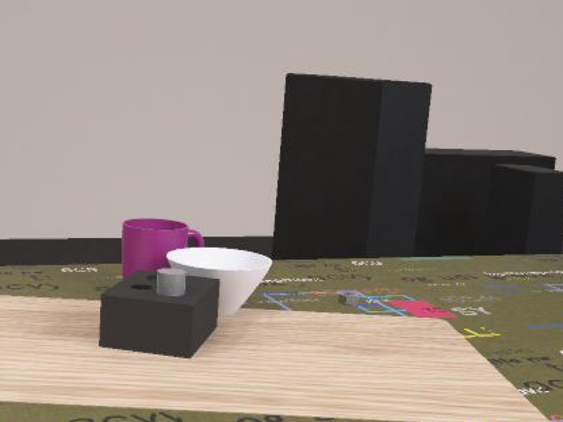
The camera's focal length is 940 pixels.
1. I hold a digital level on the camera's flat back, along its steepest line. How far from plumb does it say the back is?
9 deg
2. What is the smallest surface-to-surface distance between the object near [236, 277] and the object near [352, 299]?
4 inches
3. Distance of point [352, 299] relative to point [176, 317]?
11 inches
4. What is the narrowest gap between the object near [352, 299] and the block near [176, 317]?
7 inches
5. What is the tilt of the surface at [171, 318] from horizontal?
90 deg
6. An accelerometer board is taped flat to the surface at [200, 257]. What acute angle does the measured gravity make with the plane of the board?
27 deg
